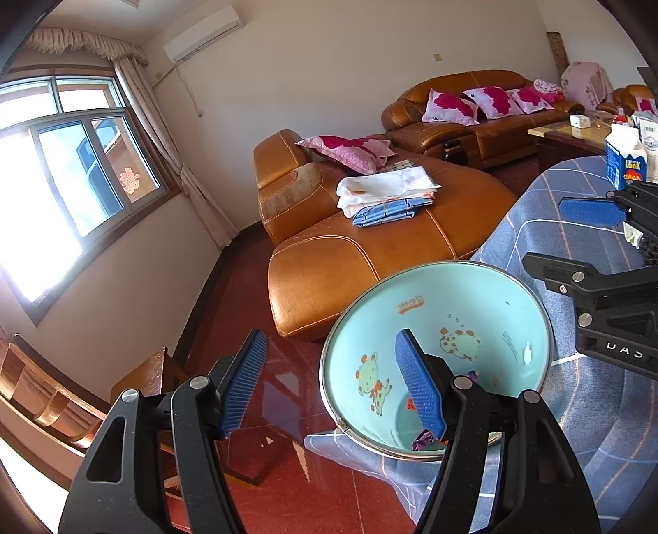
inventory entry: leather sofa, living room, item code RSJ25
Query: Please report the distance between the lens and the light blue bin at (453, 303). Answer in cm. Round it.
Result: 30
Query: What's the range from the camera to the red floor at (288, 471) (cm)? Round it.
Result: 67
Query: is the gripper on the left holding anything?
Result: no, the left gripper's jaws are open and empty.
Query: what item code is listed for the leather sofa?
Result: the leather sofa's item code is RSJ25.
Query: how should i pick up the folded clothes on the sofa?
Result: from underneath, keeping them flat
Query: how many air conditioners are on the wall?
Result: just one
Query: What distance is there between point (281, 99) and the red floor at (288, 471) (cm)? Round it.
Result: 273
